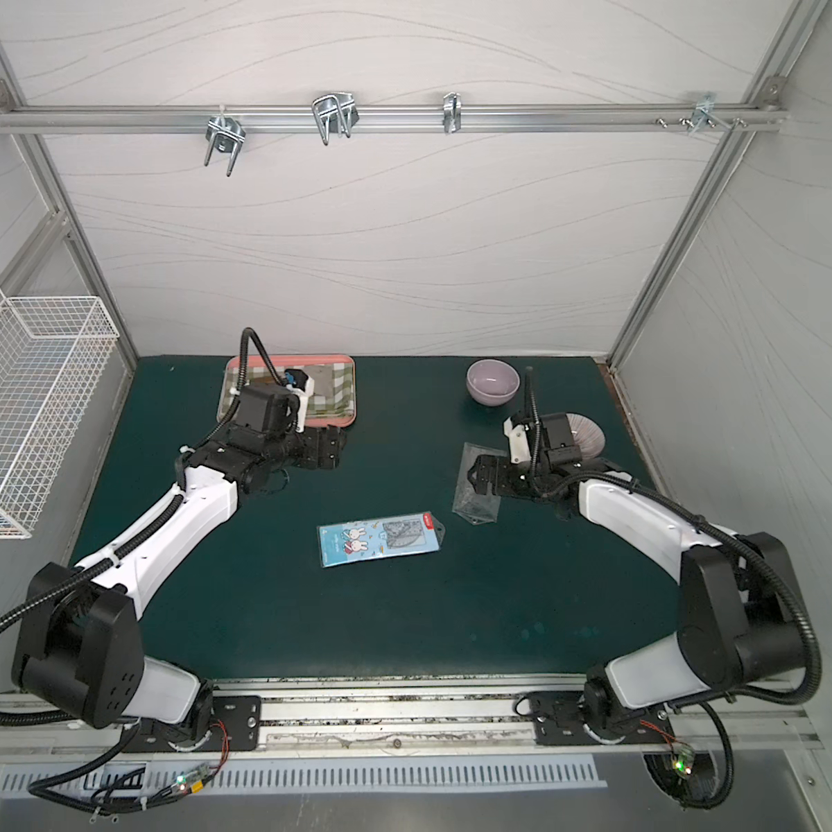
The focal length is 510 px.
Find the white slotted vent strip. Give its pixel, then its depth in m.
(220, 775), 0.713 m
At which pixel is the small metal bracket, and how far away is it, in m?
(452, 119), 0.794 m
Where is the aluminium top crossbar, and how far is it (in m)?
(2, 118), 0.781 m
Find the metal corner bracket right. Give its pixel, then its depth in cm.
(705, 105), 77.8 cm
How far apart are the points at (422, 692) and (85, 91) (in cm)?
108.6
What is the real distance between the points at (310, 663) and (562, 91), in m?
0.999
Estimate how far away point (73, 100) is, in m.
0.817
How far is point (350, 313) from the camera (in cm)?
115.5
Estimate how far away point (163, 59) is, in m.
0.784
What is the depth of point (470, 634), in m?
0.835
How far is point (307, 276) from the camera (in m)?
1.098
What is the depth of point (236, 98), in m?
0.815
